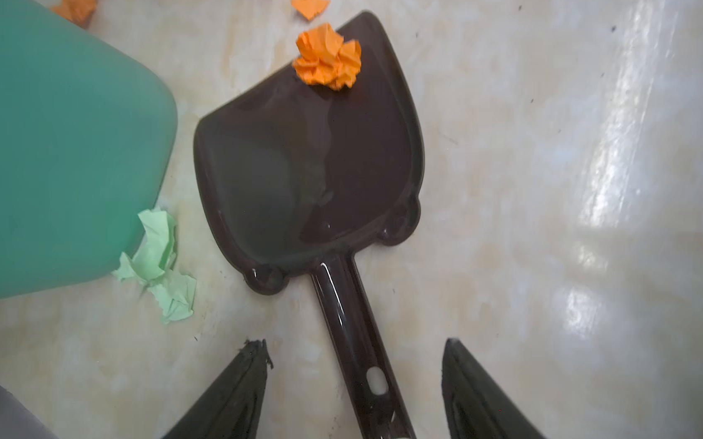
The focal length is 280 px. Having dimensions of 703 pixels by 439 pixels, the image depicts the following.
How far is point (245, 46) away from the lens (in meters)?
0.221

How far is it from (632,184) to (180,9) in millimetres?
360

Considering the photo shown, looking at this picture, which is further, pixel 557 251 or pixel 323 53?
pixel 323 53

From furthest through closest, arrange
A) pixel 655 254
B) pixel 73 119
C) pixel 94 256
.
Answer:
pixel 94 256 > pixel 73 119 > pixel 655 254

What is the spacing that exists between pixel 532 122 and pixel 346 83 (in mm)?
113

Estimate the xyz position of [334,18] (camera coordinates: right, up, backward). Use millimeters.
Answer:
(-13, 139, -196)

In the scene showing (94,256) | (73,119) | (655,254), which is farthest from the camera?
(94,256)

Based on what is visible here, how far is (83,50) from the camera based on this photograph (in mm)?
175

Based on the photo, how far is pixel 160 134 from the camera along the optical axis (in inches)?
8.87

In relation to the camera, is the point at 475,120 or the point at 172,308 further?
the point at 172,308

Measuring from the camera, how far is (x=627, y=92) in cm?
14.2

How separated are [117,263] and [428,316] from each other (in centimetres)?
25.7

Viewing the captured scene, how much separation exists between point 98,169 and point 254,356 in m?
0.196

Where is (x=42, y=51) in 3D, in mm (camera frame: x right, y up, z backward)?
(-176, 90, -152)

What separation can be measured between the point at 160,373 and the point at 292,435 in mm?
126

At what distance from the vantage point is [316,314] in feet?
0.644

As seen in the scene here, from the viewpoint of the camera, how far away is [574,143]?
5.87 inches

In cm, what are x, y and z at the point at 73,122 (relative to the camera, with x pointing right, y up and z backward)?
(-17.5, 5.8, -17.1)

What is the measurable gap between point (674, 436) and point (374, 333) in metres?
0.144

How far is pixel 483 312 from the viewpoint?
163 mm

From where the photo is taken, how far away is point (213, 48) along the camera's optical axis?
0.759 feet

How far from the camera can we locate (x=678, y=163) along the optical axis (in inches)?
5.34

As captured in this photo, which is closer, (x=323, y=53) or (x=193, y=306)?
(x=323, y=53)
